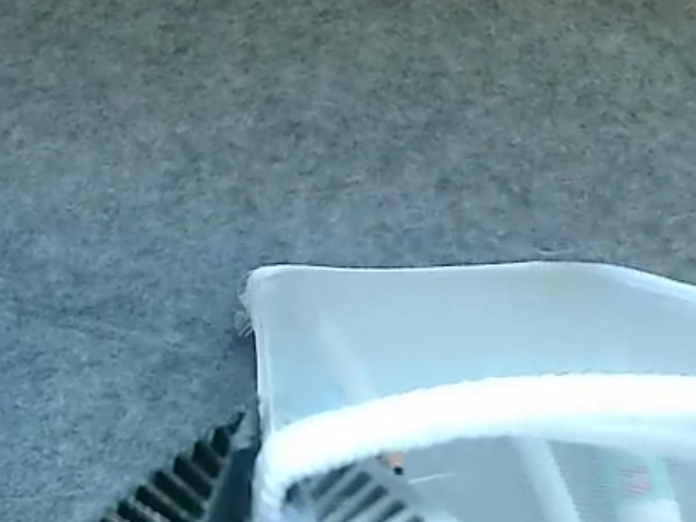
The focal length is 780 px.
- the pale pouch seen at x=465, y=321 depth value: 28.1 centimetres
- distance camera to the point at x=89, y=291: 30.9 centimetres
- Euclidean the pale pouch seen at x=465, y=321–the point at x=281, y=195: 9.9 centimetres
